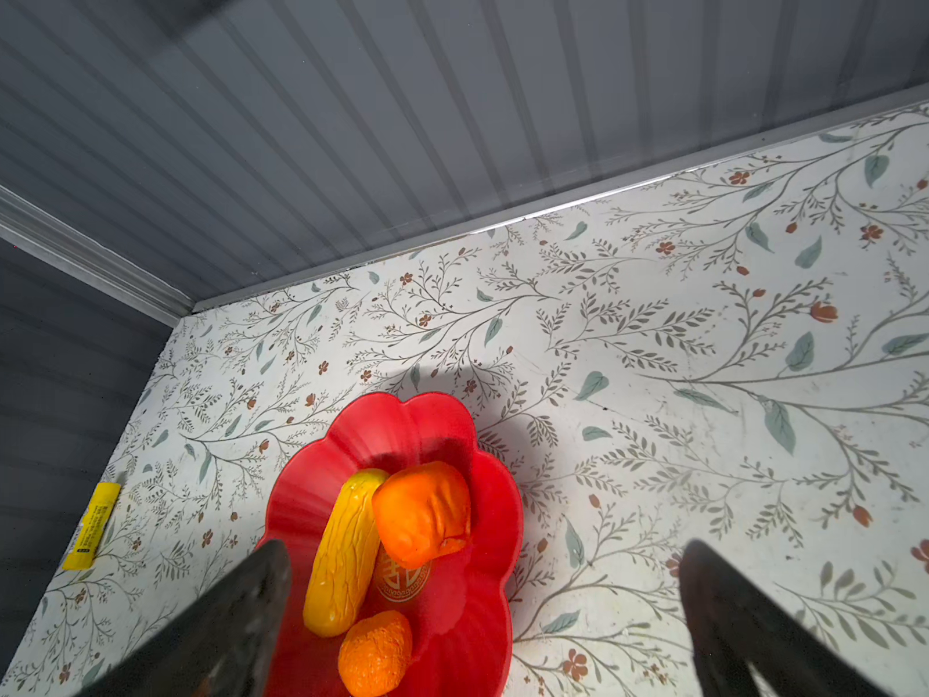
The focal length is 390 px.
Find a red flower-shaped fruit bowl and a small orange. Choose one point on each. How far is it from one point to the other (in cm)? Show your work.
Red flower-shaped fruit bowl: pixel (449, 596), depth ≈ 30.3 cm
Small orange: pixel (375, 651), depth ≈ 26.8 cm
Gap in the image plane ≈ 4.9 cm
Depth gap = 30.3 - 26.8 = 3.5 cm
Total distance = sqrt(gap in the image plane^2 + depth gap^2) = sqrt(4.9^2 + 3.5^2) = 6.0 cm
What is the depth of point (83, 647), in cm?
43.9
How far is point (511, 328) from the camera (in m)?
0.40
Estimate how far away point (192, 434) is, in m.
0.53
